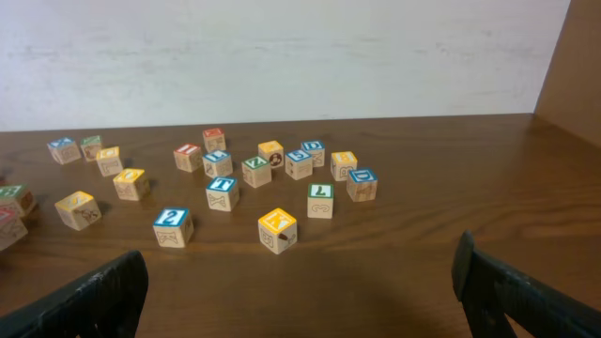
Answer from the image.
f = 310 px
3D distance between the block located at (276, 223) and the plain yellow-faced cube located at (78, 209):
22.9 cm
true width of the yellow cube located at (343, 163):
3.6 cm
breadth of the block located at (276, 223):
4.4 cm
